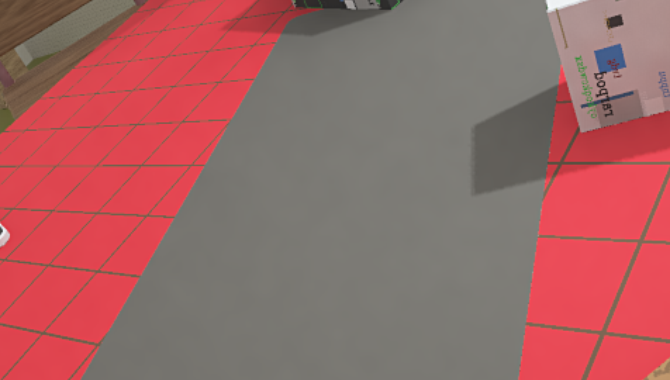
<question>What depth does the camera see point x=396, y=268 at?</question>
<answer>about 44.6 cm</answer>
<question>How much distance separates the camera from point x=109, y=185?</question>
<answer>about 65.9 cm</answer>
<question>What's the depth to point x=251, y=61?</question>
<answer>about 73.8 cm</answer>
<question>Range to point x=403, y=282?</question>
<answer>about 43.6 cm</answer>
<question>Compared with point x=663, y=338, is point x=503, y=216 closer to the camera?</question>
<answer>nope</answer>
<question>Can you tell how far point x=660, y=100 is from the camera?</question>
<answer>about 45.9 cm</answer>
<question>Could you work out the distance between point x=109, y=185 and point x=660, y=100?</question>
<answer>about 39.6 cm</answer>
